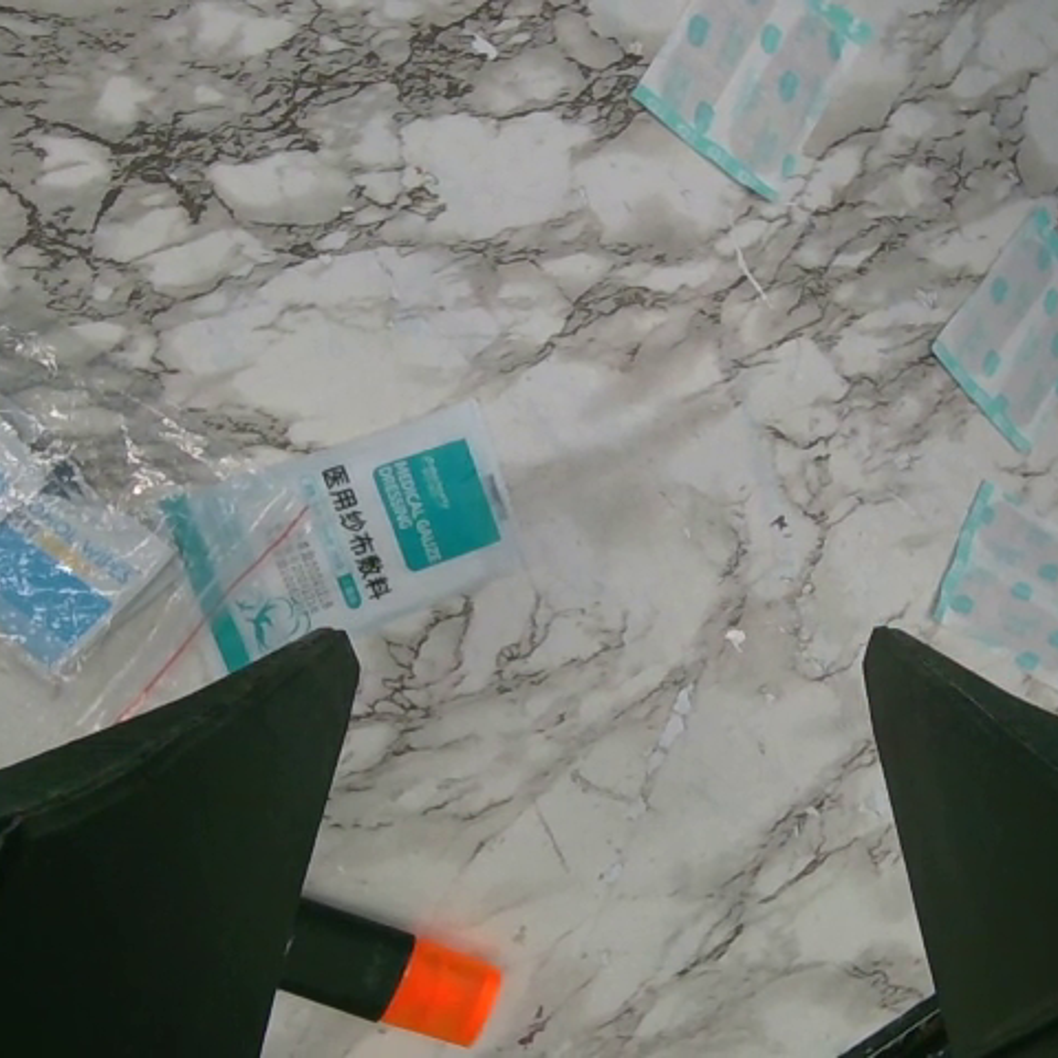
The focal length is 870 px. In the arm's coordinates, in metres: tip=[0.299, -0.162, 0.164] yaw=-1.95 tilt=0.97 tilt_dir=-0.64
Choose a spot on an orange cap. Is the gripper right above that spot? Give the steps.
Orange cap: at (448, 990)
Spot straight below the gripper: (469, 614)
Gap right in the picture ≈ -0.008 m
Gap up in the picture ≈ -0.118 m
Picture right, in the arm's axes = (cos(yaw), sin(yaw)) = (cos(-1.95), sin(-1.95)) = (-0.370, -0.929)
Picture up, in the arm's axes = (-sin(yaw), cos(yaw)) = (0.929, -0.370)
Move = gap right · picture right + gap up · picture up = -0.008 · (-0.370, -0.929) + (-0.118) · (0.929, -0.370) = (-0.107, 0.051) m
Goal = tip + move = (0.299, -0.162) + (-0.107, 0.051) = (0.192, -0.111) m
Length of the move = √((-0.107)² + 0.051²) = 0.119 m
Lined up (within 0.02 m)? 0.119 ≥ 0.02, so no
